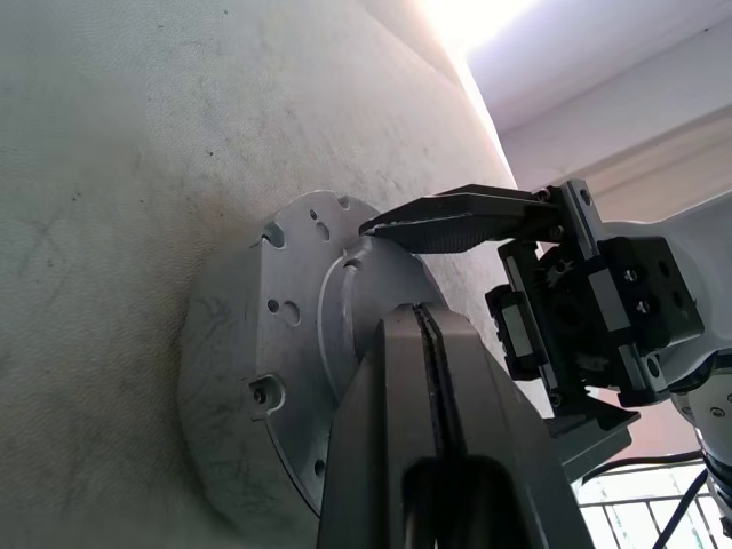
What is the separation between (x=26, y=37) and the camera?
11.0 cm

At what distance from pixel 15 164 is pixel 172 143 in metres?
0.047

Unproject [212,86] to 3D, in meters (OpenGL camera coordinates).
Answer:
(-0.057, 0.070, -0.163)

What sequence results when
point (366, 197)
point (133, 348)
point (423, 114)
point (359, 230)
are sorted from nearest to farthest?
1. point (133, 348)
2. point (359, 230)
3. point (366, 197)
4. point (423, 114)

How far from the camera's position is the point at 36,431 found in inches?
3.30

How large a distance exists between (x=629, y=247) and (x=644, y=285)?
12 millimetres

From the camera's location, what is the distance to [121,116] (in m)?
0.125

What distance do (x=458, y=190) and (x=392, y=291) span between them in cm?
3.8

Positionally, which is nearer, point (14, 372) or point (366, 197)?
point (14, 372)

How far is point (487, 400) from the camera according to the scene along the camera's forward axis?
0.212 feet

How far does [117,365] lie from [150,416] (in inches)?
0.55

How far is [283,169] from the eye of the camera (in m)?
0.182

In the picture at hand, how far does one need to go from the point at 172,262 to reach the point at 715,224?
0.568 ft

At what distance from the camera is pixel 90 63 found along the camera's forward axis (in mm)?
123

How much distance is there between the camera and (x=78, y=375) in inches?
3.67

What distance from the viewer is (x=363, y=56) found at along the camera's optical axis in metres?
0.316

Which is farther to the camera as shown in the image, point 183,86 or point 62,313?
point 183,86

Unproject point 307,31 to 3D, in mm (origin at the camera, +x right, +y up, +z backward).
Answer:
(-35, 139, -251)

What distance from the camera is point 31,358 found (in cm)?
8.7

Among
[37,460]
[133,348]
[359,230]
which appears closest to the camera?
[37,460]

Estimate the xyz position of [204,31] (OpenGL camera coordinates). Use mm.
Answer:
(-64, 95, -171)

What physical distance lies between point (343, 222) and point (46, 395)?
0.268 ft
